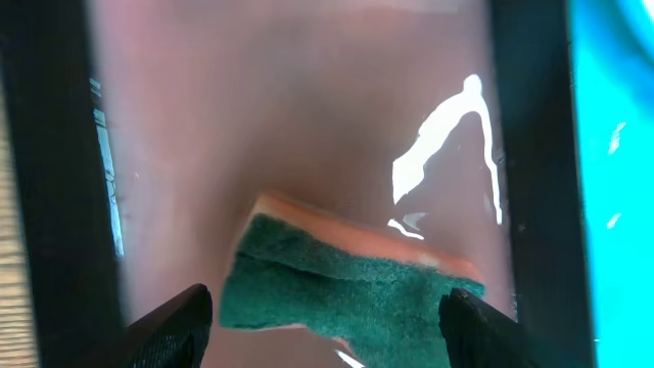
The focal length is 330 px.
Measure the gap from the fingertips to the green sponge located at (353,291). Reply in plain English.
Distance from the claw tips to the green sponge located at (353,291) is estimated at 0.028 m.
